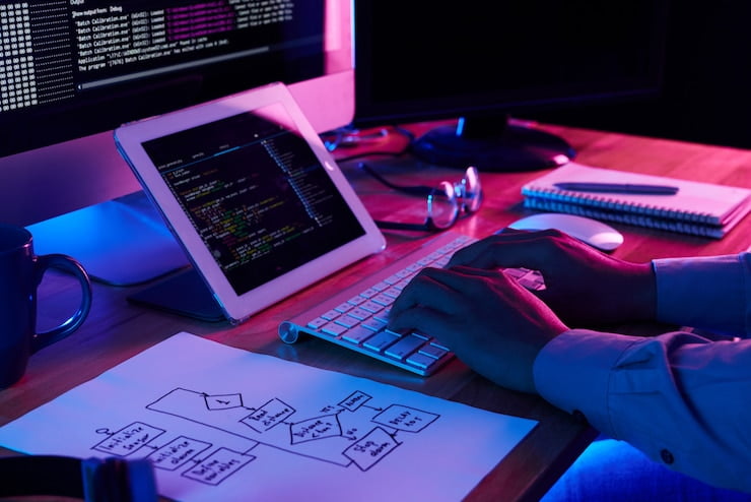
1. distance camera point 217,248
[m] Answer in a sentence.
That's 1.14 meters.
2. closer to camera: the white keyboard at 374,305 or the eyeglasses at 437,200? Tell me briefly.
the white keyboard
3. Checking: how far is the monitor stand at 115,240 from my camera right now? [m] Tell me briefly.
Roughly 1.28 meters.
